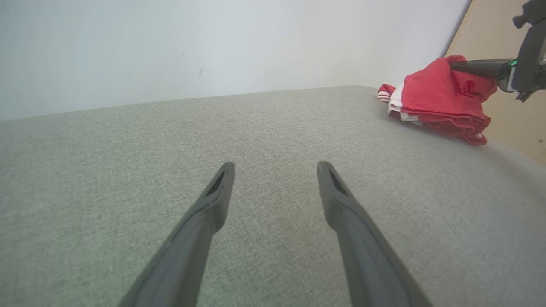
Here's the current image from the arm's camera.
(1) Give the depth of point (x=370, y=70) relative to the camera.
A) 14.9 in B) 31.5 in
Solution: B)
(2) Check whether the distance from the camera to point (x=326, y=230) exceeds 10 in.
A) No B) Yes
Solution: A)
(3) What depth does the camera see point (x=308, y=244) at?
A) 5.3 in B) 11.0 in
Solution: A)
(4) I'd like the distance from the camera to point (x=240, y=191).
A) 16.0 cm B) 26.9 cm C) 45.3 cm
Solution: A)
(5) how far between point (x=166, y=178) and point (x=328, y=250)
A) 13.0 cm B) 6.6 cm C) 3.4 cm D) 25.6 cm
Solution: A)
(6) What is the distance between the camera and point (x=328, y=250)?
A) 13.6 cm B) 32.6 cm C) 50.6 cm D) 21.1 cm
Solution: A)
